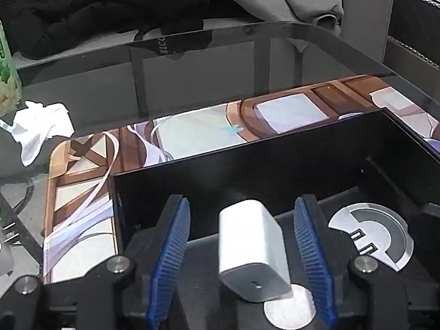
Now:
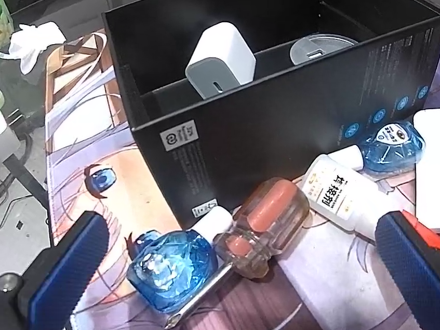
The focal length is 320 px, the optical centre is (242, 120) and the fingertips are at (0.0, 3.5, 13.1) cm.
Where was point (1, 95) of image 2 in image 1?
out of view
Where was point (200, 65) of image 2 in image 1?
[237, 270]
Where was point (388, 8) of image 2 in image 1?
[437, 187]
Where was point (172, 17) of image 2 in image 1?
[195, 178]
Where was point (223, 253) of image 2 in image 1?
out of view
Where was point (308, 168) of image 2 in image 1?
out of view
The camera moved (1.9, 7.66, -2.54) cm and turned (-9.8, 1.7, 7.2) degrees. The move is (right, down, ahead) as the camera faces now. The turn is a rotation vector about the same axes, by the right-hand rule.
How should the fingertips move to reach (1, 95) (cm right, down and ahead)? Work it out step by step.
Same point in image 1: out of view, so can't triangulate
Depth by eye ≈ 21.0 cm
Right of the camera ≈ -20.1 cm
Down from the camera ≈ -2.1 cm
Offset = (right, down, depth) − fingertips = (-20.1, -2.1, 21.0) − (0.0, 3.5, 13.1) = (-20.1, -5.6, 7.9) cm
Is that point where the fingertips would close? no
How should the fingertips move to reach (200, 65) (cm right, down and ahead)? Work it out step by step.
Same point in image 1: (237, 270)
Lens distortion: noticeable, but triangulation still works here
With the camera's turn undone = (237, 270) rotated by (9.8, -1.7, -7.2) degrees = (242, 208)
Disparity in y = 208 − 65 = 143 px
Pixels from centre = 208 − 120 = 88 px
Depth = (focal length × move down − pixels from centre × move ahead) / disparity = (320 × 7.66 − 88 × (-2.54)) / 143 = (2451.2 − (-223.52)) / 143 = 2674.72 / 143 = 18.7 cm
Right of the camera = (x − centre x) × depth / focal length = (200 − 242) × 18.7 / 320 = -2.5 cm
Down from the camera = (y − centre y) × depth / focal length = (65 − 120) × 18.7 / 320 = -3.2 cm
Offset = (right, down, depth) − fingertips = (-2.5, -3.2, 18.7) − (0.0, 3.5, 13.1) = (-2.5, -6.7, 5.6) cm
Is that point where the fingertips would close? no
